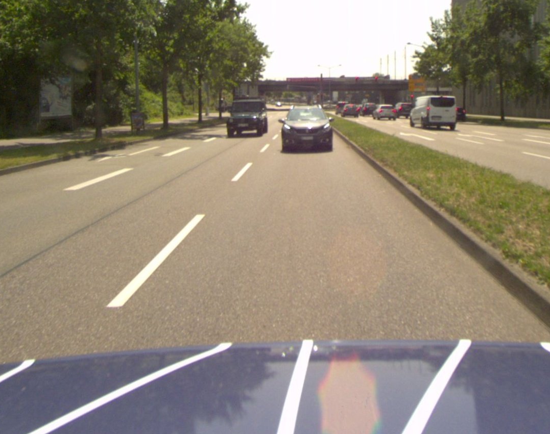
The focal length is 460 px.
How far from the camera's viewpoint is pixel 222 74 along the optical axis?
39.8 m

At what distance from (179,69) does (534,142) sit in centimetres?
2519

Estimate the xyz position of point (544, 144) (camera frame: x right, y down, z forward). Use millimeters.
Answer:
(10981, -2892, 18036)

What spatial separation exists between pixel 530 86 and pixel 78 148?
32752 mm

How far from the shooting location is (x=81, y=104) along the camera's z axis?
126ft

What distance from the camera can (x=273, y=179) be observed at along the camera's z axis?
411 inches

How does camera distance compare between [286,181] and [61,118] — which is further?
[61,118]

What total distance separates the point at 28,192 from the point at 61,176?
2068 millimetres

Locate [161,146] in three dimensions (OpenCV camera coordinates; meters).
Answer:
(-4.77, -3.02, 19.93)

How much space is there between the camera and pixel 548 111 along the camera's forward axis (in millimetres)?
42930

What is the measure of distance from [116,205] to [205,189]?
1739 mm

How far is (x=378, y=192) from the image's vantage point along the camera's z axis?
28.3 ft

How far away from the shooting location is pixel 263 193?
8.97 metres

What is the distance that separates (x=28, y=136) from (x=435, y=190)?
24.1 m

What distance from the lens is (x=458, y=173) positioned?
347 inches

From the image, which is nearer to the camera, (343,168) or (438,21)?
(343,168)

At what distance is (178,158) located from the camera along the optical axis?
15.2 m

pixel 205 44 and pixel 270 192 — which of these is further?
pixel 205 44

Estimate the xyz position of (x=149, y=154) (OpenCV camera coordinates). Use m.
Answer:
(-4.51, -2.32, 17.05)

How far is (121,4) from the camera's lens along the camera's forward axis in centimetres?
2026

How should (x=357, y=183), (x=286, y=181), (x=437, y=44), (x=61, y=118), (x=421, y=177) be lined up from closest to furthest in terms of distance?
(x=421, y=177), (x=357, y=183), (x=286, y=181), (x=61, y=118), (x=437, y=44)

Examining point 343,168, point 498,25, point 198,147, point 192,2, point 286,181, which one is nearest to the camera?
point 286,181

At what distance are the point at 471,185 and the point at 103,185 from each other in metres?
7.66
